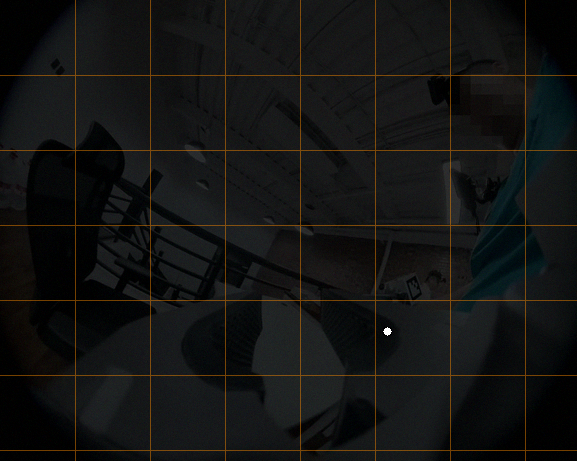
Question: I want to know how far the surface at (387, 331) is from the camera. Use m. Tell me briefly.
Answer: 0.046 m or so.

